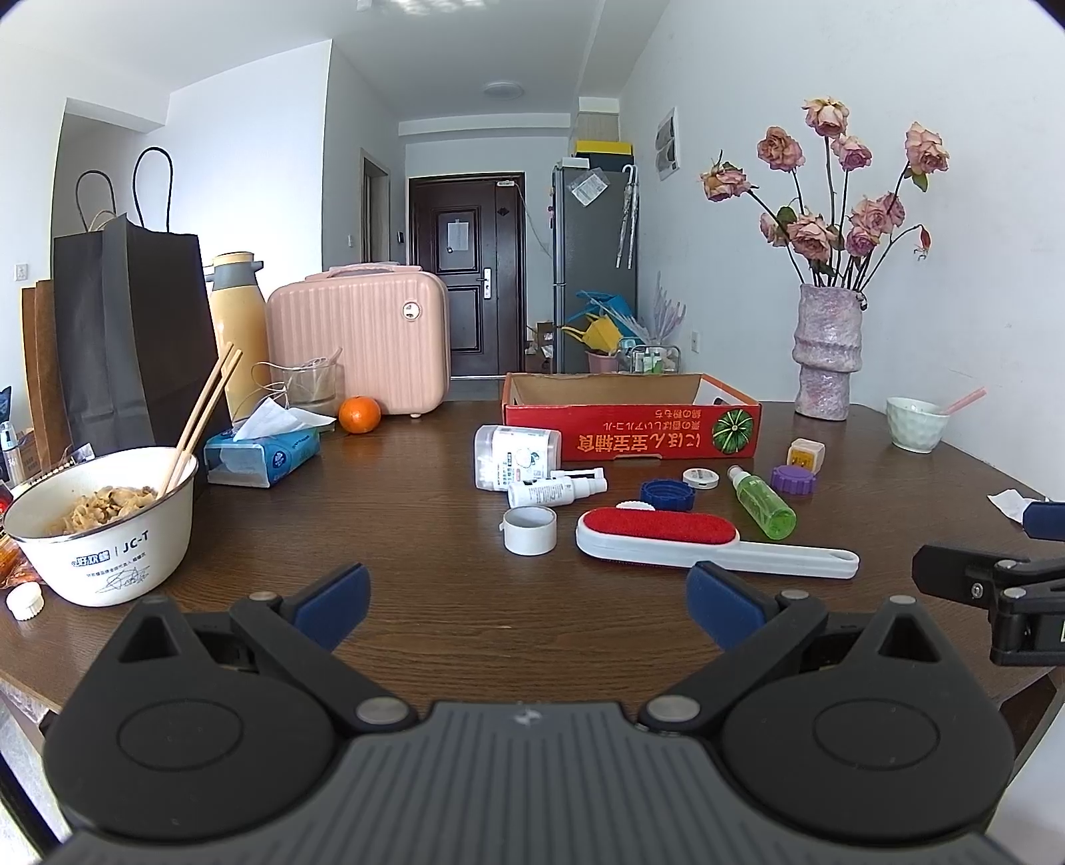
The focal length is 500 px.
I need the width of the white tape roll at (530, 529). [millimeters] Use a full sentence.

For the white tape roll at (530, 529), the width is 44 millimetres.

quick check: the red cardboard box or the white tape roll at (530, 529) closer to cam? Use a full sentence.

Of the two, the red cardboard box and the white tape roll at (530, 529), the one nearest the camera is the white tape roll.

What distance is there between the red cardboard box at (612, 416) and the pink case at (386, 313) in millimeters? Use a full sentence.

The distance from the red cardboard box at (612, 416) to the pink case at (386, 313) is 397 millimetres.

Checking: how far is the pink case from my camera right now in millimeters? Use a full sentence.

From where the picture was taken, the pink case is about 741 millimetres away.

